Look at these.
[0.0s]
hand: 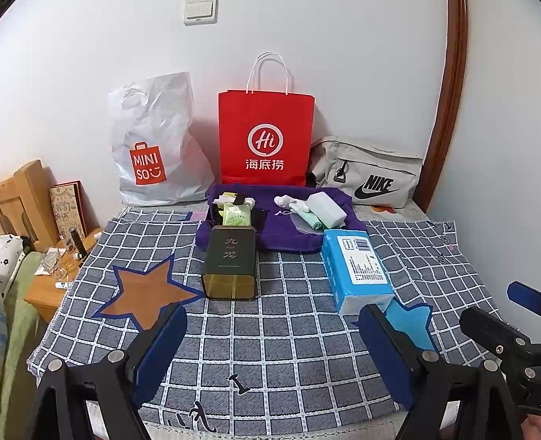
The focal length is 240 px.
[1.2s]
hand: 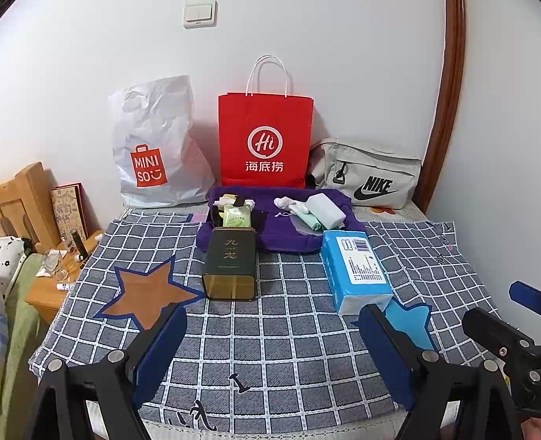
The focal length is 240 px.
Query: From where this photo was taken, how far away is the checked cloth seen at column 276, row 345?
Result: 305 mm
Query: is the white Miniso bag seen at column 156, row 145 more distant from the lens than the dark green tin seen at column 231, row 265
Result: Yes
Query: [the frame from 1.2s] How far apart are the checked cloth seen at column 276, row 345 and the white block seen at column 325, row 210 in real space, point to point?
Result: 298 mm
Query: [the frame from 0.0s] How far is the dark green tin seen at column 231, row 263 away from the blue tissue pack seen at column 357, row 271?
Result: 196 mm
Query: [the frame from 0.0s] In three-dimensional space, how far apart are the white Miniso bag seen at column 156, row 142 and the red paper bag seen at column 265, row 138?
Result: 256 mm
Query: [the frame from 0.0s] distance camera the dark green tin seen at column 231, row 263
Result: 347 mm
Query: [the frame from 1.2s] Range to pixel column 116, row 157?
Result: 502 mm
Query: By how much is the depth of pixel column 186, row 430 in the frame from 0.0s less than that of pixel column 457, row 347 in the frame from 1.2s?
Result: 96 mm
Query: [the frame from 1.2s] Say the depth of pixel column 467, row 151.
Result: 567 mm
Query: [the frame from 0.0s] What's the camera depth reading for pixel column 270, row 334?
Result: 316 mm
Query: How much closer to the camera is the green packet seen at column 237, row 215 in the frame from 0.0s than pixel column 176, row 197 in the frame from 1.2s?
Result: 88 mm
